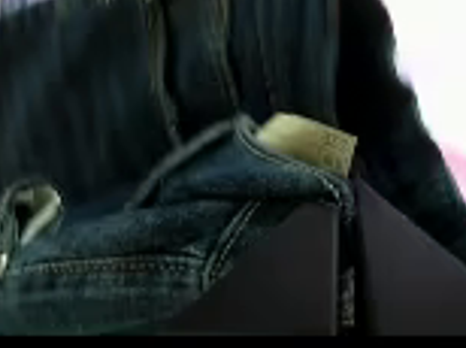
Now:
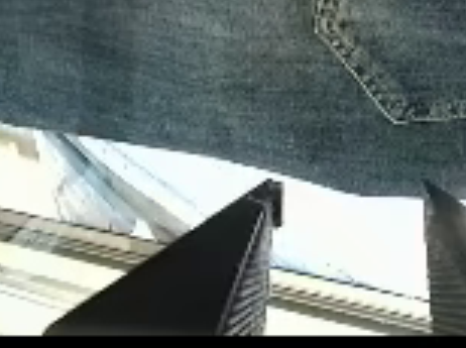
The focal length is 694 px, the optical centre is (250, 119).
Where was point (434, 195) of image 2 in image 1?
on the gripper
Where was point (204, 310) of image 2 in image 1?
on the gripper
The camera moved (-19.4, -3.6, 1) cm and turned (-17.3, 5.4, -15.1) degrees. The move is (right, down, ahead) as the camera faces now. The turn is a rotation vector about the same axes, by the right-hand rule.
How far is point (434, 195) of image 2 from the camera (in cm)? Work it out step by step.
In image 1: it moves with the camera, so can't triangulate
Estimated depth ≈ 15.2 cm
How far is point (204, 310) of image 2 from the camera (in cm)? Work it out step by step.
In image 1: it moves with the camera, so can't triangulate
Estimated depth ≈ 10.8 cm
